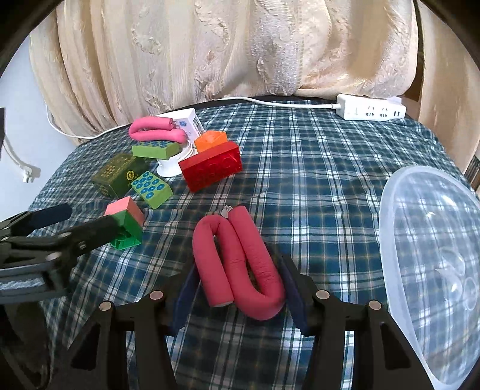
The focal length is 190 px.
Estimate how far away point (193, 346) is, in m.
0.096
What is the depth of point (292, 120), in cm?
28.0
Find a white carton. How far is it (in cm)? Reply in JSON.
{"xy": [187, 122], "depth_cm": 21.2}
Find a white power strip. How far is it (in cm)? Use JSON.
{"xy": [372, 111], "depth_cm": 25.1}
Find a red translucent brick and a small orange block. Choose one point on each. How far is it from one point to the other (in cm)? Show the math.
Red translucent brick: pixel (211, 169), depth ~ 18.6 cm
Small orange block: pixel (210, 139), depth ~ 22.7 cm
Offset in the image plane ~ 5.1 cm
Depth offset = 22.7 - 18.6 = 4.1 cm
Distance = sqrt(offset in the image plane**2 + depth offset**2) = sqrt(5.1**2 + 4.1**2) = 6.5 cm
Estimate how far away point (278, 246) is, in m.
0.138
